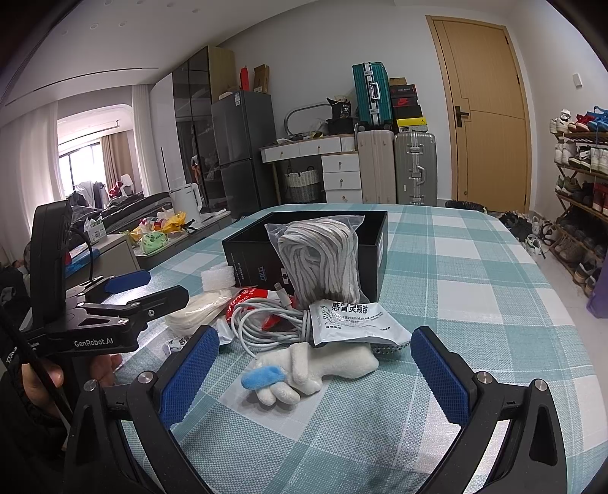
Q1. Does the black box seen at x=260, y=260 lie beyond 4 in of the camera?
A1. yes

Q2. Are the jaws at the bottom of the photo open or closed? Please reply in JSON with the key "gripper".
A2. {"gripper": "open"}

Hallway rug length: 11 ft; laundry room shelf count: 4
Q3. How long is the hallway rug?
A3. The hallway rug is 11 ft long.

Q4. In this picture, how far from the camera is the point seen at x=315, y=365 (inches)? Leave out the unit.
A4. 6.0

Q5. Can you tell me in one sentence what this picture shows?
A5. A gripper's two jaws reach toward a cluttered table with a checked cloth in a home, where a black box, white cords and other small items are piled together.

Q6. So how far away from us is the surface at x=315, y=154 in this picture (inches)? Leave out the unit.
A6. 76.0

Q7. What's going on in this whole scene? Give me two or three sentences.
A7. A pile of household items sits on a table covered with a blue and white checked cloth, and a hand holds another black device at the left. Behind the table are a dark fridge, a white dressing table with drawers, and a few suitcases. A wooden door and a rack full of shoes are on the right.

